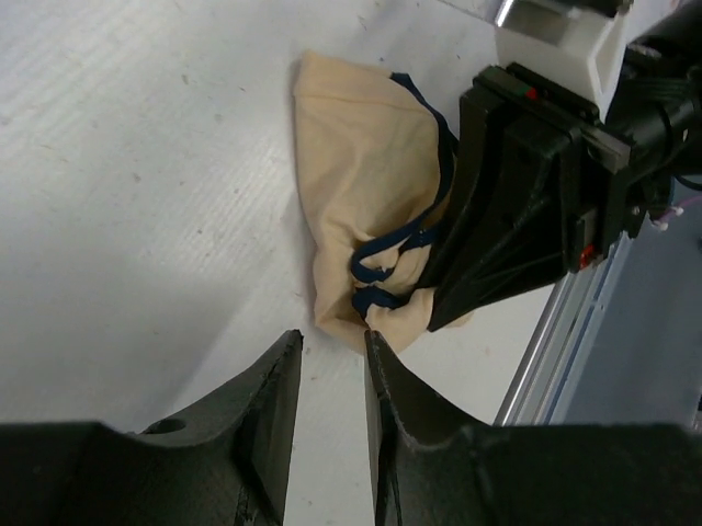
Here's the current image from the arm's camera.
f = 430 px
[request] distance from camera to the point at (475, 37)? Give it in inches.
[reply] 10.8 in
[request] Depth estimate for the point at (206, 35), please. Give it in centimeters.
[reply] 17.2 cm
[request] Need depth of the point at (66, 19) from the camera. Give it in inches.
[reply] 5.7 in
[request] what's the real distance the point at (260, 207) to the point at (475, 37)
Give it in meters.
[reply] 0.189 m
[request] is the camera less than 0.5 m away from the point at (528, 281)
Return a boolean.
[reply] True
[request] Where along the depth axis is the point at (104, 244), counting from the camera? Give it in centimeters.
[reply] 15.7 cm
